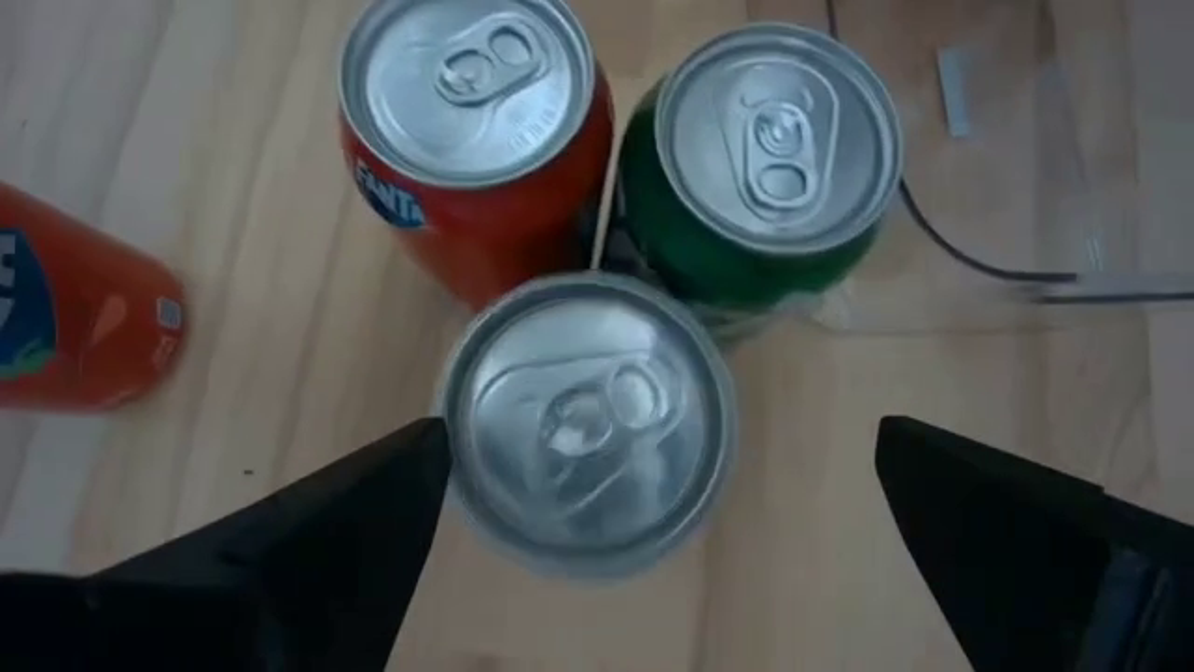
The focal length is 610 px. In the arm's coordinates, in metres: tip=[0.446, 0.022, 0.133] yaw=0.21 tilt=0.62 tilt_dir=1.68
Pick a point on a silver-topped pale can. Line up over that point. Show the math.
Silver-topped pale can: at (588, 420)
Spot straight below the gripper: (651, 450)
Gap right in the image ≈ -0.012 m
Gap up in the image ≈ 0.006 m
Image right, in the arm's axes = (cos(yaw), sin(yaw)) = (cos(0.21), sin(0.21)) = (0.978, 0.208)
Image up, in the arm's axes = (-sin(yaw), cos(yaw)) = (-0.208, 0.978)
Move = gap right × image right + gap up × image up = -0.012 × (0.978, 0.208) + 0.006 × (-0.208, 0.978) = (-0.013, 0.003) m
Target = tip + move = (0.446, 0.022) + (-0.013, 0.003) = (0.433, 0.025) m
Length of the move = √((-0.013)² + 0.003²) = 0.013 m
Lined up before the move (within 0.02 m)? 0.013 < 0.02, so yes
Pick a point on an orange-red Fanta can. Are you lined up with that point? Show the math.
Orange-red Fanta can: at (474, 139)
Spot straight below the gripper: (651, 450)
Gap right in the image ≈ -0.037 m
Gap up in the image ≈ 0.063 m
Image right, in the arm's axes = (cos(yaw), sin(yaw)) = (cos(0.21), sin(0.21)) = (0.978, 0.208)
Image up, in the arm's axes = (-sin(yaw), cos(yaw)) = (-0.208, 0.978)
Move = gap right × image right + gap up × image up = -0.037 × (0.978, 0.208) + 0.063 × (-0.208, 0.978) = (-0.049, 0.054) m
Target = tip + move = (0.446, 0.022) + (-0.049, 0.054) = (0.397, 0.076) m
Length of the move = √((-0.049)² + 0.054²) = 0.073 m
Lined up (within 0.02 m)? 0.073 ≥ 0.02, so no
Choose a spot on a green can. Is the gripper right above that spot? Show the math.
Green can: at (775, 168)
Spot straight below the gripper: (651, 450)
Gap right in the image ≈ 0.025 m
Gap up in the image ≈ 0.057 m
Image right, in the arm's axes = (cos(yaw), sin(yaw)) = (cos(0.21), sin(0.21)) = (0.978, 0.208)
Image up, in the arm's axes = (-sin(yaw), cos(yaw)) = (-0.208, 0.978)
Move = gap right × image right + gap up × image up = 0.025 × (0.978, 0.208) + 0.057 × (-0.208, 0.978) = (0.013, 0.061) m
Target = tip + move = (0.446, 0.022) + (0.013, 0.061) = (0.459, 0.083) m
Length of the move = √(0.013² + 0.061²) = 0.062 m
Lined up (within 0.02 m)? 0.062 ≥ 0.02, so no
